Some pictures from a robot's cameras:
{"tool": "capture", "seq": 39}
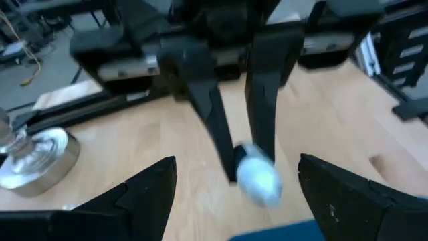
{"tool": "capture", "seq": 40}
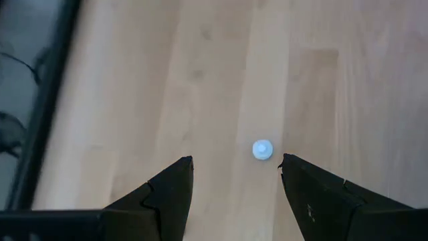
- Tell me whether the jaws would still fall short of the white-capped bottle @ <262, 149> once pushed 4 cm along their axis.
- Yes
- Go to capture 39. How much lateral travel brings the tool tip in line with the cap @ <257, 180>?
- 0.6 cm right, approximately.
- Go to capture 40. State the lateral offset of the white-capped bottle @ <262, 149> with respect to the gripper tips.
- 3.1 cm right, approximately.
